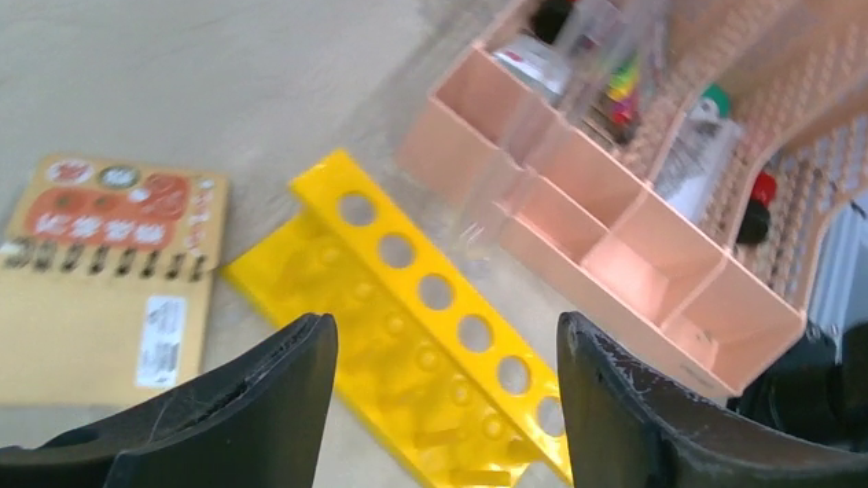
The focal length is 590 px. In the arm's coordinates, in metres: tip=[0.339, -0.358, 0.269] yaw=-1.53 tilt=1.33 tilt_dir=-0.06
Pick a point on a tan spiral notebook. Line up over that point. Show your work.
Tan spiral notebook: at (105, 261)
Where the gripper would land: (301, 445)
Gap right in the picture ≈ -0.122 m
Gap up in the picture ≈ 0.083 m
Picture right, in the arm's axes = (cos(yaw), sin(yaw)) = (cos(-1.53), sin(-1.53)) = (0.041, -0.999)
Picture up, in the arm's axes = (-sin(yaw), cos(yaw)) = (0.999, 0.041)
Move = gap right × picture right + gap up × picture up = -0.122 × (0.041, -0.999) + 0.083 × (0.999, 0.041) = (0.078, 0.125) m
Target = tip + move = (0.339, -0.358) + (0.078, 0.125) = (0.417, -0.233) m
Length of the move = √(0.078² + 0.125²) = 0.147 m
Already lined up (within 0.02 m)? 0.147 ≥ 0.02, so no
